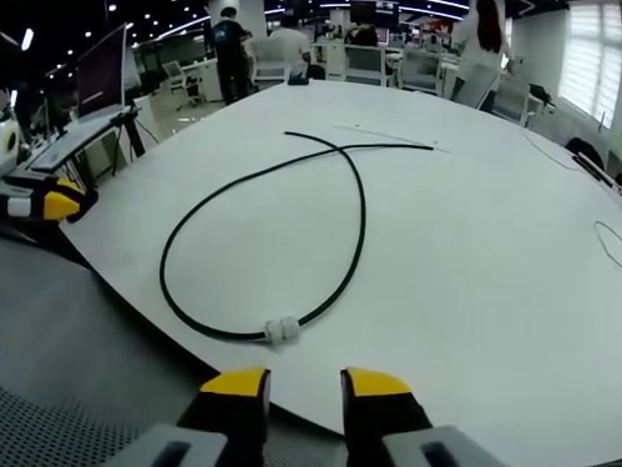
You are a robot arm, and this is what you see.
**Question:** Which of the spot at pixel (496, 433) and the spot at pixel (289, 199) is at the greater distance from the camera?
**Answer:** The spot at pixel (289, 199)

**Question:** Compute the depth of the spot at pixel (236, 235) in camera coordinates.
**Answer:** 0.343 m

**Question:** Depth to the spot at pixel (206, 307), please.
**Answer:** 0.262 m

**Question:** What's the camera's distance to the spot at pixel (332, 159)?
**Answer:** 0.485 m

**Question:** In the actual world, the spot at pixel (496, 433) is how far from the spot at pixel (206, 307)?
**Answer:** 0.326 m

